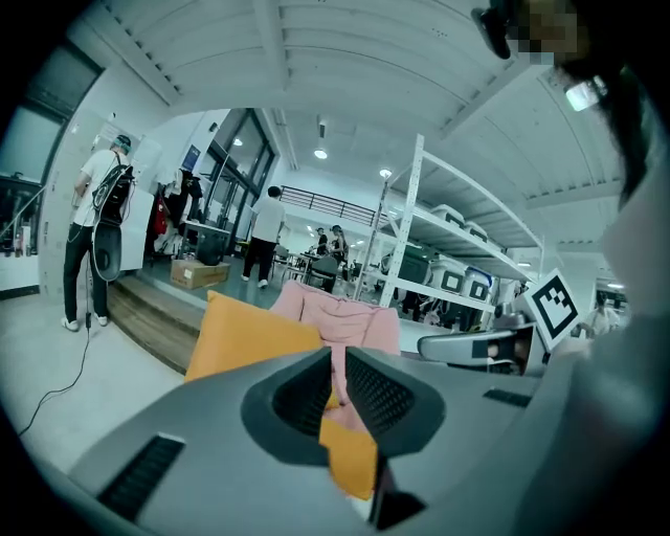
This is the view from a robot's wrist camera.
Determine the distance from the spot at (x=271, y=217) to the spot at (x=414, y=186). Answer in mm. 2305
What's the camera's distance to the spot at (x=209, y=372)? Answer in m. 0.295
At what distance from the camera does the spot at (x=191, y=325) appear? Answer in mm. 1028
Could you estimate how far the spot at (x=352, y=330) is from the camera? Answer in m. 0.767
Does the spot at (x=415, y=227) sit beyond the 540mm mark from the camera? yes
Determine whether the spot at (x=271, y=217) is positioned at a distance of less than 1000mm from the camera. no
